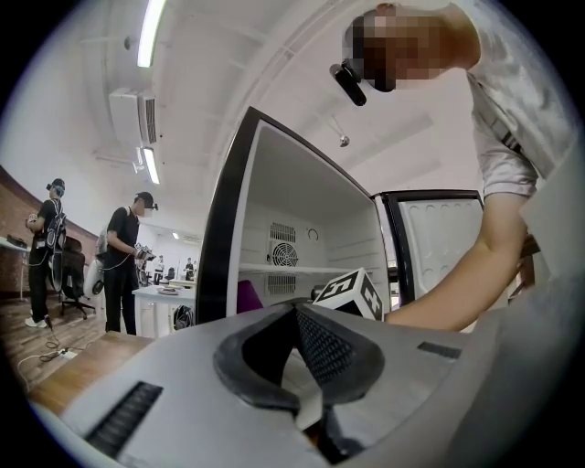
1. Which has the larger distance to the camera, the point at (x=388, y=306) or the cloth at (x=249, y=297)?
the point at (x=388, y=306)
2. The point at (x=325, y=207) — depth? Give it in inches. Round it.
about 16 in
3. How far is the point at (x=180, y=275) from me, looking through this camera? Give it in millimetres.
about 3556 mm
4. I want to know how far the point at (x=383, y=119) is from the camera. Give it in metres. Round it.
about 1.89 m
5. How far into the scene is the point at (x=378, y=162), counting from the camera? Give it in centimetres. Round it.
about 278 cm
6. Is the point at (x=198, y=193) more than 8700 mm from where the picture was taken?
nope
